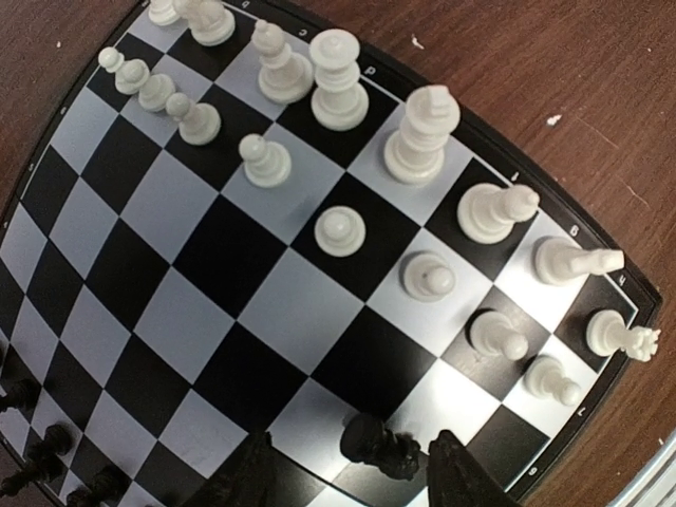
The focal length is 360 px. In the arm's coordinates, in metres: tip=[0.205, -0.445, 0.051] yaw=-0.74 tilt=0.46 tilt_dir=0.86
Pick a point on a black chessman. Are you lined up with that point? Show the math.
Black chessman: pixel (367, 443)
Where the gripper would land: (352, 427)
Error right in the image ≈ 0.004 m
Error up in the image ≈ -0.004 m
Image right, in the arm's axes = (cos(yaw), sin(yaw)) = (cos(-0.74), sin(-0.74)) = (0.738, -0.674)
Image up, in the arm's axes = (-sin(yaw), cos(yaw)) = (0.674, 0.738)
Move = error right × image right + error up × image up = 0.004 × (0.738, -0.674) + (-0.004) × (0.674, 0.738) = (0.000, -0.006) m
Goal = tip + move = (0.205, -0.445) + (0.000, -0.006) = (0.205, -0.451) m
Distance to move = √(0.000² + (-0.006)²) = 0.006 m
Lined up (within 0.02 m)? 0.006 < 0.02, so yes
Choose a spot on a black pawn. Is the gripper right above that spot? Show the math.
Black pawn: pixel (109, 485)
Where the gripper would land: (352, 427)
Error right in the image ≈ -0.110 m
Error up in the image ≈ -0.046 m
Image right, in the arm's axes = (cos(yaw), sin(yaw)) = (cos(-0.74), sin(-0.74)) = (0.738, -0.674)
Image up, in the arm's axes = (-sin(yaw), cos(yaw)) = (0.674, 0.738)
Move = error right × image right + error up × image up = -0.110 × (0.738, -0.674) + (-0.046) × (0.674, 0.738) = (-0.112, 0.040) m
Goal = tip + move = (0.205, -0.445) + (-0.112, 0.040) = (0.093, -0.405) m
Distance to move = √((-0.112)² + 0.040²) = 0.119 m
Lined up (within 0.02 m)? 0.119 ≥ 0.02, so no
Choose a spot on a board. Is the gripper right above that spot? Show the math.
Board: pixel (180, 316)
Where the gripper would land: (352, 427)
Error right in the image ≈ -0.063 m
Error up in the image ≈ 0.035 m
Image right, in the arm's axes = (cos(yaw), sin(yaw)) = (cos(-0.74), sin(-0.74)) = (0.738, -0.674)
Image up, in the arm's axes = (-sin(yaw), cos(yaw)) = (0.674, 0.738)
Move = error right × image right + error up × image up = -0.063 × (0.738, -0.674) + 0.035 × (0.674, 0.738) = (-0.023, 0.068) m
Goal = tip + move = (0.205, -0.445) + (-0.023, 0.068) = (0.182, -0.377) m
Distance to move = √((-0.023)² + 0.068²) = 0.072 m
Lined up (within 0.02 m)? 0.072 ≥ 0.02, so no
